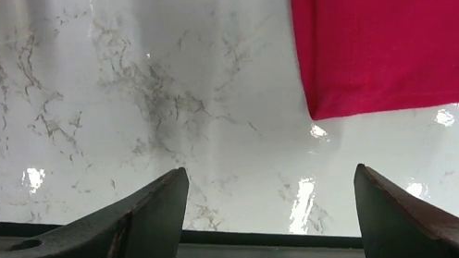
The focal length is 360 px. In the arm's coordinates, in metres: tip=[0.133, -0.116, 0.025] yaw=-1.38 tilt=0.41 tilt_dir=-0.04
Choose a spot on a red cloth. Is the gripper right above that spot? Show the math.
Red cloth: pixel (425, 6)
Going straight down, the gripper lands at: (265, 155)
Error right in the image ~ 0.061 m
Error up in the image ~ 0.065 m
Image right, in the arm's axes = (cos(yaw), sin(yaw)) = (cos(-1.38), sin(-1.38)) = (0.190, -0.982)
Image up, in the arm's axes = (-sin(yaw), cos(yaw)) = (0.982, 0.190)
Move = error right * image right + error up * image up = 0.061 * (0.190, -0.982) + 0.065 * (0.982, 0.190) = (0.075, -0.048) m
Target = tip + move = (0.133, -0.116) + (0.075, -0.048) = (0.208, -0.164) m
Distance to move = sqrt(0.075**2 + (-0.048)**2) = 0.089 m
Lined up (within 0.02 m)? 0.089 >= 0.02, so no
